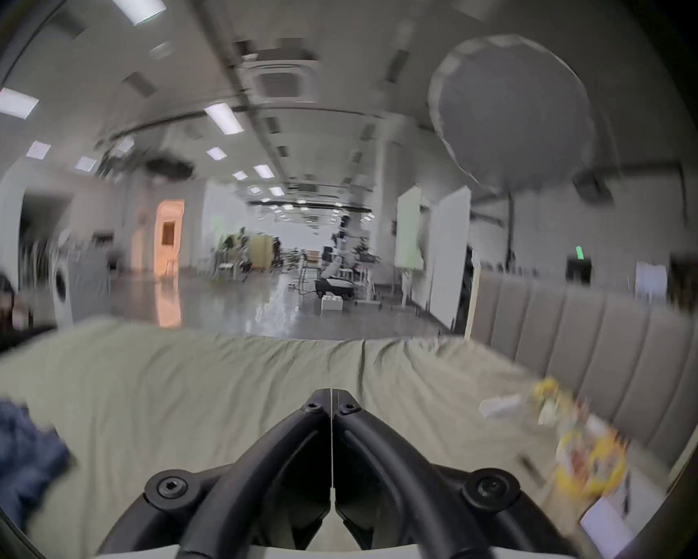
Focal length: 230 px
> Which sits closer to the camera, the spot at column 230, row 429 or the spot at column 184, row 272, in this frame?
the spot at column 230, row 429
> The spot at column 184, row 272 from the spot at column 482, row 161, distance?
7.27 meters
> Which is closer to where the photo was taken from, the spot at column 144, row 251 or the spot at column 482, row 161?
the spot at column 482, row 161
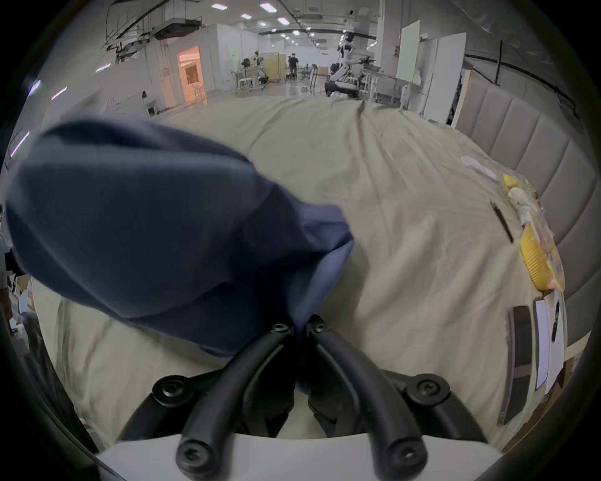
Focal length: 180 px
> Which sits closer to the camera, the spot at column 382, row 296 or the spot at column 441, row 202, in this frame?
the spot at column 382, row 296
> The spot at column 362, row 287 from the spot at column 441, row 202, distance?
0.20 meters
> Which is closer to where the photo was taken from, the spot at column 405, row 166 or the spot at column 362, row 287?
the spot at column 362, row 287
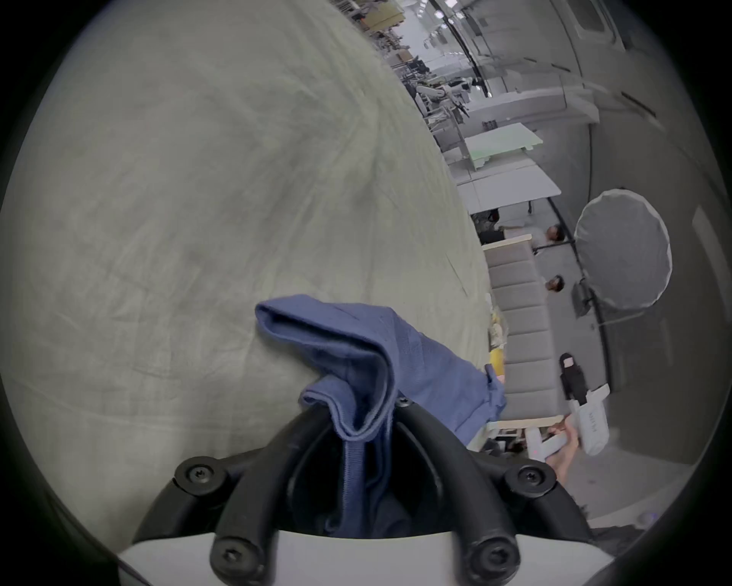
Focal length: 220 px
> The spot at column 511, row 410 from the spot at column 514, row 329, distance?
0.48 meters
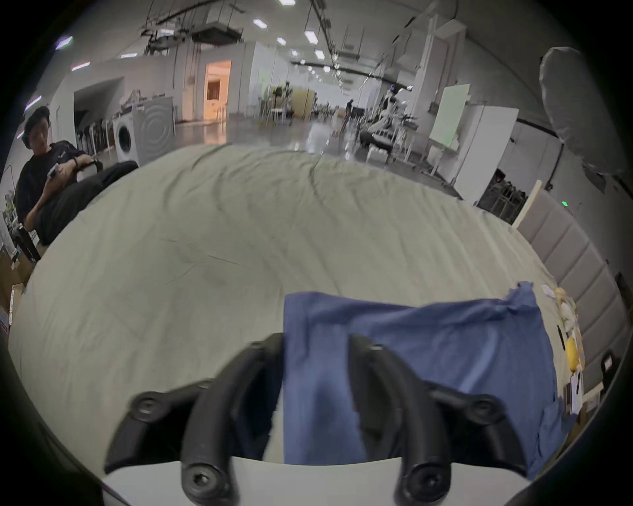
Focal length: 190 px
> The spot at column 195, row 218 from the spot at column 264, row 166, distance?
0.30 meters
